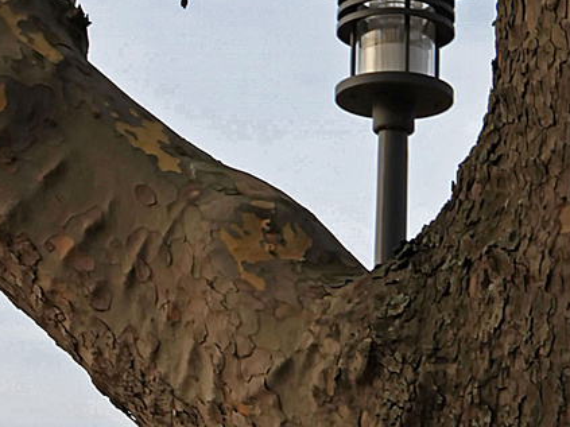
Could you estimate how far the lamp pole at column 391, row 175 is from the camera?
4.48 m
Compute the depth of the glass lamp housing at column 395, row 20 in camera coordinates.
4.65 m
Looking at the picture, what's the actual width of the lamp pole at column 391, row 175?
0.06 m
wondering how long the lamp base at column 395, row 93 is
0.24 m
